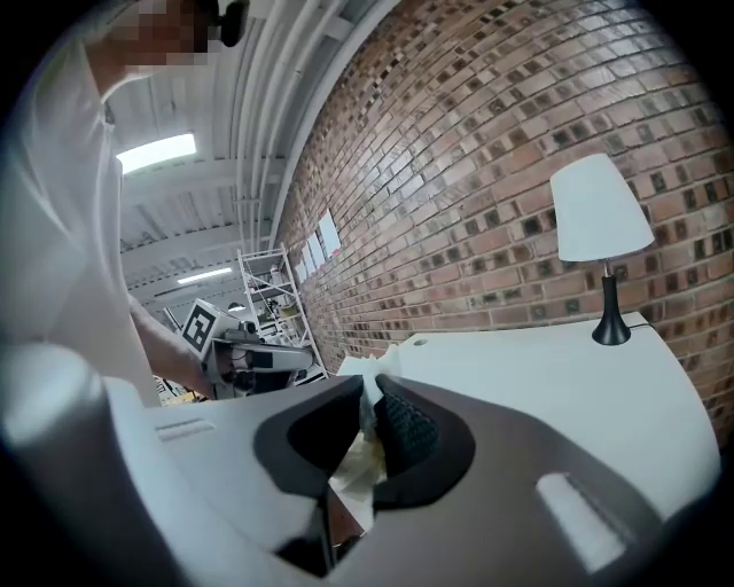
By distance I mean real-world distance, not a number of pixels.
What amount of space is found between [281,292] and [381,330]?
1.865 metres

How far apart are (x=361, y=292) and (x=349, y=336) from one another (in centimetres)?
47.4

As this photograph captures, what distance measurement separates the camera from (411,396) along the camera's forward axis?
7.7cm

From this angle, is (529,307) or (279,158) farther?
(279,158)

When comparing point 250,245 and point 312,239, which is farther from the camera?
point 250,245

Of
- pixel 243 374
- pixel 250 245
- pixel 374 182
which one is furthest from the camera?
pixel 250 245

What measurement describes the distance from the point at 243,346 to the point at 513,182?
2.252 ft

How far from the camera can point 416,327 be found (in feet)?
2.566

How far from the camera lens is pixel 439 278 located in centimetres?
63.0

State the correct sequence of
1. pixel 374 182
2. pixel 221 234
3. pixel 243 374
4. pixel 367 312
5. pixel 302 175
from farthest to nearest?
pixel 221 234 > pixel 302 175 > pixel 367 312 > pixel 374 182 > pixel 243 374

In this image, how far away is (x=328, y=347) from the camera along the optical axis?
1.851 metres

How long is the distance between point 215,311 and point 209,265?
5069mm

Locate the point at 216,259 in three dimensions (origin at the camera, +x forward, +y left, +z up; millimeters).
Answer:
(3385, 3734, 778)

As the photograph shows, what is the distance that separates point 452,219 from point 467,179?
13.9 cm

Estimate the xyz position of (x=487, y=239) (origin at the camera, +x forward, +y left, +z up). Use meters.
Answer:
(0.457, -0.362, 0.160)

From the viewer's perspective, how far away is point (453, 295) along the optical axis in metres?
0.601

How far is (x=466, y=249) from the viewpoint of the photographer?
0.522m

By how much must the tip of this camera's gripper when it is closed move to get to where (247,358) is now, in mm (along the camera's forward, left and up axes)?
(72, 142, -29)

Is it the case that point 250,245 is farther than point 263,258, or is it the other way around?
point 250,245

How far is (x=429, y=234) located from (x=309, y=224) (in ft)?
3.893

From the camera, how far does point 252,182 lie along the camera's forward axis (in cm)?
155.4

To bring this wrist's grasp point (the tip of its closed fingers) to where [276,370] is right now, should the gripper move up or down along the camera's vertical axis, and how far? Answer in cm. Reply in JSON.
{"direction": "down", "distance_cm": 4.4}

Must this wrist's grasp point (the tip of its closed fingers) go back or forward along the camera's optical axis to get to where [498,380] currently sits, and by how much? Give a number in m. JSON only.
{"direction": "forward", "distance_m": 0.182}

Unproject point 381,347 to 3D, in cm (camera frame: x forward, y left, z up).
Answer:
(105.1, -7.5, -35.3)

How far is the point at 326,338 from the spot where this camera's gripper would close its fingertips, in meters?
1.843

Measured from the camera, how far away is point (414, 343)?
67.3 centimetres

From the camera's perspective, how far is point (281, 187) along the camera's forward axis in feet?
6.130
